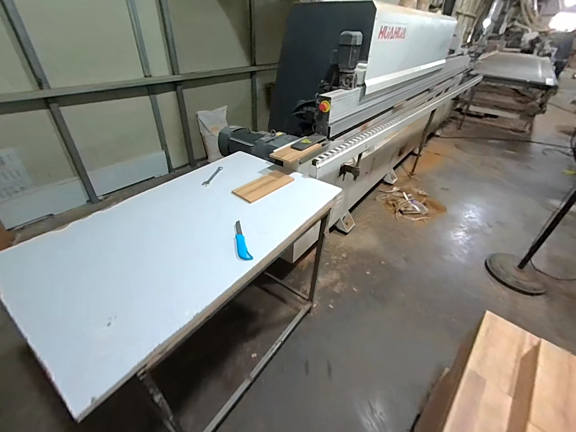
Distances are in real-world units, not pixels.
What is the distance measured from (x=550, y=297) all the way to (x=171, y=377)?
2.725 metres

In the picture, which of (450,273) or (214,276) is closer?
(214,276)

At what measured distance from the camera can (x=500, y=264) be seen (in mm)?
2198

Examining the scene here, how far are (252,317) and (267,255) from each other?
0.991 m

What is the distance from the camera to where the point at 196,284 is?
41.78 inches

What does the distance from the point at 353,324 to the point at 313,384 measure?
50.9 centimetres

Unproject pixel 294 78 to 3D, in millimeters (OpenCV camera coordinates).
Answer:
(49, -1084, 2150)

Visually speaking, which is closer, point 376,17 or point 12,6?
point 376,17

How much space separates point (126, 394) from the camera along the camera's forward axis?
119.8 cm

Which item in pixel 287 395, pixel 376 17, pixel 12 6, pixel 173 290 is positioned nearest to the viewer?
pixel 173 290

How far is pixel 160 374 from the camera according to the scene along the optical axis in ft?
4.485

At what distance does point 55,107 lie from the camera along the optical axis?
6.822ft

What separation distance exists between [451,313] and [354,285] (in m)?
0.677

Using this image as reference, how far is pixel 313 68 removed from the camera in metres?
2.025

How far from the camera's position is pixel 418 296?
1995 mm

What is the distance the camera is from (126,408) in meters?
1.179

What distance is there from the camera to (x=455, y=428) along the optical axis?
30.71 inches

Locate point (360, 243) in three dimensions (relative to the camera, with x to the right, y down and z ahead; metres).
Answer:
(0.635, 0.245, 2.382)

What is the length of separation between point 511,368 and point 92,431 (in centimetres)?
156.8

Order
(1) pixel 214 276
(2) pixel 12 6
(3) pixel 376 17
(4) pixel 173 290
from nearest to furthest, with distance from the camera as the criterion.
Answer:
(4) pixel 173 290 → (1) pixel 214 276 → (3) pixel 376 17 → (2) pixel 12 6

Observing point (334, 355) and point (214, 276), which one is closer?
point (214, 276)

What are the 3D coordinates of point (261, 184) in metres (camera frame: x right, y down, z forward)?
(-0.134, -0.156, 1.361)

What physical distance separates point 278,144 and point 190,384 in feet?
4.674
